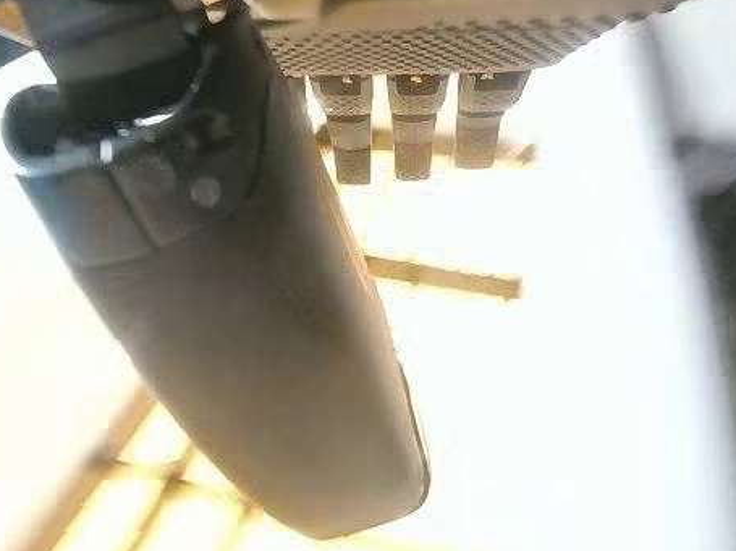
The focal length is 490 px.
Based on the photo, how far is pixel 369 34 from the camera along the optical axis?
0.234 ft

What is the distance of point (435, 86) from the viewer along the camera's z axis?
121 mm

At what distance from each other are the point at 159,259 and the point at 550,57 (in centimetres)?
6.9

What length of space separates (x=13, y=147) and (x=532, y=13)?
0.07 meters

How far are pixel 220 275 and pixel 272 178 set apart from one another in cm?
1.5

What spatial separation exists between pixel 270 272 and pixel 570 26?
0.05 metres

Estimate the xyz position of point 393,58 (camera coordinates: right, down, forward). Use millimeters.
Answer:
(4, -37, 82)

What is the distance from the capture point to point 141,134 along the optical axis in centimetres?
5.7

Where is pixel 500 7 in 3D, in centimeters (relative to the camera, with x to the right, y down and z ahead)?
(1.7, -3.4, 6.1)

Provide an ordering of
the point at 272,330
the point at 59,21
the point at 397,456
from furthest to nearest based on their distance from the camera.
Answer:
the point at 397,456
the point at 272,330
the point at 59,21

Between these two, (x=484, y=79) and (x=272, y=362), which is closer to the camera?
(x=272, y=362)

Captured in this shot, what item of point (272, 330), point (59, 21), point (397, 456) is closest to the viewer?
point (59, 21)

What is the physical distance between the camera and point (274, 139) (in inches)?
2.47

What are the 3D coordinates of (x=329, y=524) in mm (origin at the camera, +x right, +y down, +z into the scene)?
(-8, 51, 102)

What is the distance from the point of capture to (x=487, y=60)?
82 millimetres

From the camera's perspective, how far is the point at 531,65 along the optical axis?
0.08 m

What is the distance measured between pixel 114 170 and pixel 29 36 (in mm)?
15

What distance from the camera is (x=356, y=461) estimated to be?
8.9 cm

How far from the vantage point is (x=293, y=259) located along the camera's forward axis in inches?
2.64

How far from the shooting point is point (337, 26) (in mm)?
67

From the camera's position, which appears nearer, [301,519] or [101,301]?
[101,301]

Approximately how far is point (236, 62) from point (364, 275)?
0.04 m

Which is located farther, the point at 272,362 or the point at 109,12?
the point at 272,362
